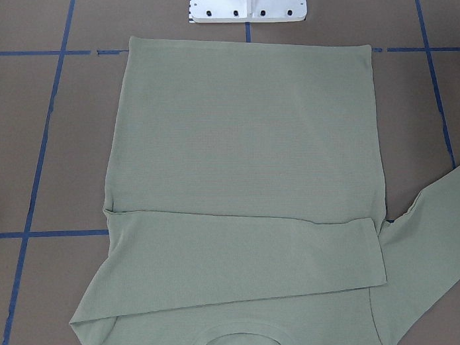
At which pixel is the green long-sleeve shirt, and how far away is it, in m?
(254, 253), 0.808 m
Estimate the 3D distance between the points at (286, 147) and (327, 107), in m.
0.127
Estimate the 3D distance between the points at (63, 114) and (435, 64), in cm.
79.2
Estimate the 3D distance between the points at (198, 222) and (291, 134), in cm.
25.3
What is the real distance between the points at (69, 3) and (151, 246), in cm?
60.6
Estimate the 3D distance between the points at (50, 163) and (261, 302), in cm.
48.0
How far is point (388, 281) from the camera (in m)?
0.798
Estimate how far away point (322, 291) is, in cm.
78.4
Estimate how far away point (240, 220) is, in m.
0.829
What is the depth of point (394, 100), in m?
0.963
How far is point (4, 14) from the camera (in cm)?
101.2
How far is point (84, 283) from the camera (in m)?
0.777
